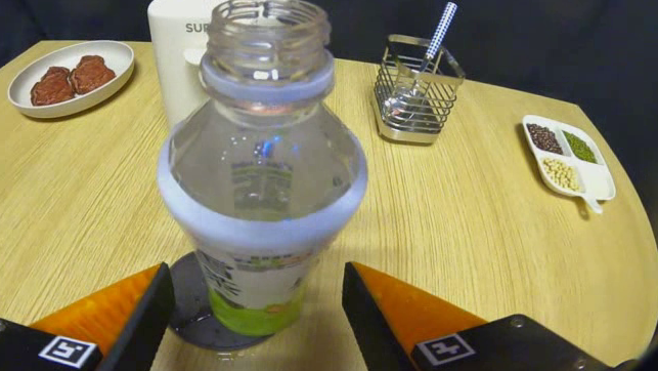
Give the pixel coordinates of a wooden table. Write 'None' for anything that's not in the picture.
x=5, y=205
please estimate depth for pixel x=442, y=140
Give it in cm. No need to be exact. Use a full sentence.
From the viewpoint of this photo, pixel x=442, y=140 is 37 cm away.
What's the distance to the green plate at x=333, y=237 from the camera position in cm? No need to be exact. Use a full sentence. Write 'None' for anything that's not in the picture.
None
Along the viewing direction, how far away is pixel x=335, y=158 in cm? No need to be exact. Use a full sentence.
Measured from the camera, pixel x=335, y=158 is 10 cm away.
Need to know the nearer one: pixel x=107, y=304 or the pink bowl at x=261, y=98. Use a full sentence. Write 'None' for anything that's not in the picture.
None
